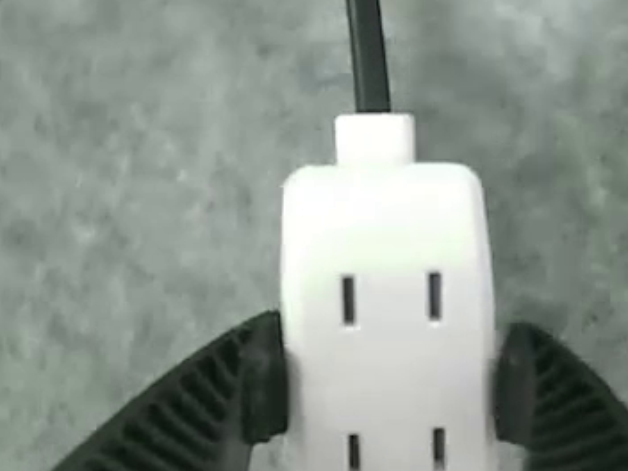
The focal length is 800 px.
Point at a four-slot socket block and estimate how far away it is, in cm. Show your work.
Position in the image: (380, 252)
Opposite edges: (280, 319), (493, 311)
Size in pixels = √((493 - 280)² + (319 - 311)²) = 213 px
True size ≈ 3.2 cm
Depth = focal length · true size / size in pixels = 800 · 3.2 / 213 = 12.0 cm
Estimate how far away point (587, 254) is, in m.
0.14
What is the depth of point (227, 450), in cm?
9.9
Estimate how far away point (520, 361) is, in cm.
11.8
